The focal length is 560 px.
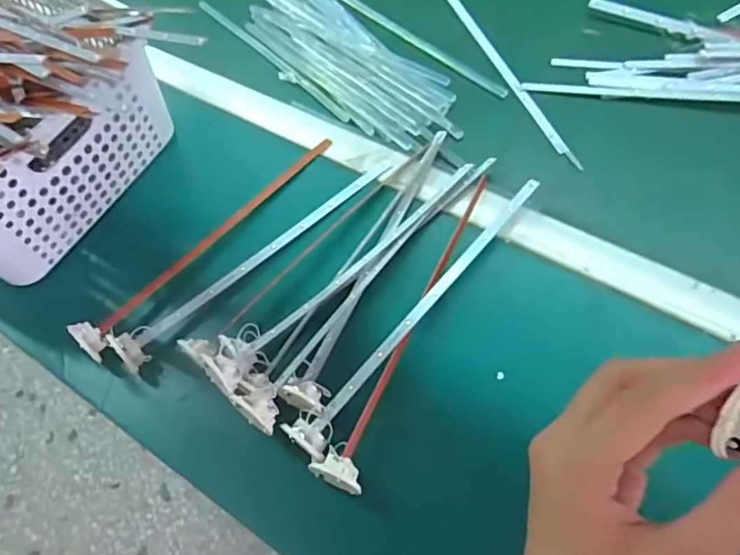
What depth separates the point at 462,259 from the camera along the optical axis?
469mm

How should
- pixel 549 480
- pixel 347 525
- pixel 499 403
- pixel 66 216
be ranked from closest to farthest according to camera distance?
pixel 549 480 < pixel 347 525 < pixel 499 403 < pixel 66 216

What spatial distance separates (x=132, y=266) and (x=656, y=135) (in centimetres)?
51.3

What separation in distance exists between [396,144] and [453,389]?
0.798 feet

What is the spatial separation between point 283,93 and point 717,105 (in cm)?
41.7

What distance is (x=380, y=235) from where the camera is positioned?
482mm

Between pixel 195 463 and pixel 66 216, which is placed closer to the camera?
pixel 195 463

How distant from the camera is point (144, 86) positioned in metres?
0.49

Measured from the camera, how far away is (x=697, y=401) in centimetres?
19.9

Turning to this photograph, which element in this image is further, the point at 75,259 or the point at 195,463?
the point at 75,259

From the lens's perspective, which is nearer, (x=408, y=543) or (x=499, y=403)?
(x=408, y=543)

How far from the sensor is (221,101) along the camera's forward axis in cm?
57.8

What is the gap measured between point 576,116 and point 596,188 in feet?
0.24

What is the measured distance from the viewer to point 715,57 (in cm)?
55.5

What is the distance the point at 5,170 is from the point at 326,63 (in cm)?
34.0

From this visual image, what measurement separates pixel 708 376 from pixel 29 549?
1274 millimetres

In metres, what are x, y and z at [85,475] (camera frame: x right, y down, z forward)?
(-0.593, 0.412, 1.121)

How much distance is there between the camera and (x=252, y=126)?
0.57m

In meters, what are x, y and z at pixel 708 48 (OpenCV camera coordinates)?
(0.320, -0.218, 0.562)

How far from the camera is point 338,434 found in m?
0.40

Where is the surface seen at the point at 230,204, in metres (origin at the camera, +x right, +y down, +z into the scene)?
(-0.140, -0.072, 0.550)

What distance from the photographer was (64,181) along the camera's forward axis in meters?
0.46

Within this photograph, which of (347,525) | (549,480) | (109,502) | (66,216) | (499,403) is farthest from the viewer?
(109,502)
